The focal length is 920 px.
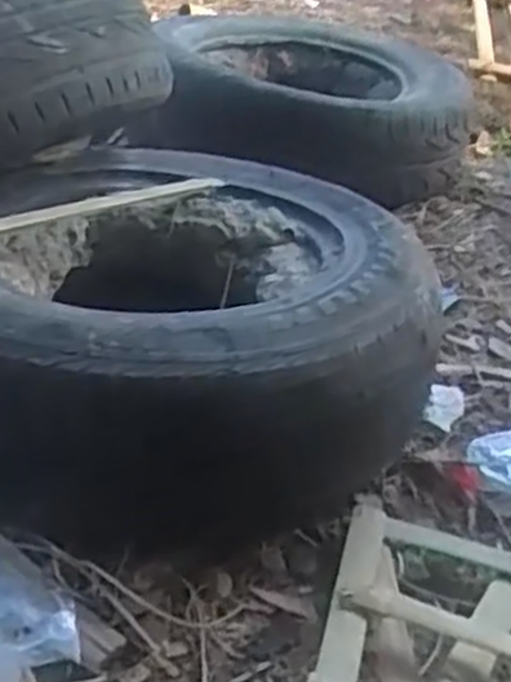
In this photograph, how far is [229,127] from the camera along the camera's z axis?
145.3cm

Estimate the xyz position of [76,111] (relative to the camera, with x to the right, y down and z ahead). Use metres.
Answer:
(-0.188, -0.241, 0.939)

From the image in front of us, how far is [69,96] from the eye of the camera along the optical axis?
932 mm

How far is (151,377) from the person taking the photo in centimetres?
70.7

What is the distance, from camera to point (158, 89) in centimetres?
107.8

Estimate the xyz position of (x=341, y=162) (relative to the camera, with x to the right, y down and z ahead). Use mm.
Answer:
(145, -302, 1538)

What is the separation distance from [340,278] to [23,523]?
14.07 inches

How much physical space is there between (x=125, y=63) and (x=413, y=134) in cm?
66.6

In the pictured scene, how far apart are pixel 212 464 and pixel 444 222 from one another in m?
0.86

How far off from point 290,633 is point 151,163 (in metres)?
0.63

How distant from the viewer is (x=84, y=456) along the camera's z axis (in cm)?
75.4

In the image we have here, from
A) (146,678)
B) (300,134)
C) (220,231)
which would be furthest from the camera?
(300,134)

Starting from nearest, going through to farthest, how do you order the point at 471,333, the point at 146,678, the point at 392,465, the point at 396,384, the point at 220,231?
the point at 146,678
the point at 396,384
the point at 392,465
the point at 220,231
the point at 471,333

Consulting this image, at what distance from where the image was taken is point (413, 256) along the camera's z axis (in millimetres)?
933

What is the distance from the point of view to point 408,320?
0.84m

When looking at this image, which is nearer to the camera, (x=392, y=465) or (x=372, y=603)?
(x=372, y=603)

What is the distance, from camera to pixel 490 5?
2373 mm

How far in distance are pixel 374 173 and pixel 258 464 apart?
899mm

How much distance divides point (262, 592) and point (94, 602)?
14.3 centimetres

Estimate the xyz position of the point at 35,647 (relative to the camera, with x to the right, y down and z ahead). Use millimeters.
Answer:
(-148, 204, 632)

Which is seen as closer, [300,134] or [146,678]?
[146,678]

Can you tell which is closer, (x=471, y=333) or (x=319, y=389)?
(x=319, y=389)

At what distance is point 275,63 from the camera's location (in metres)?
1.87
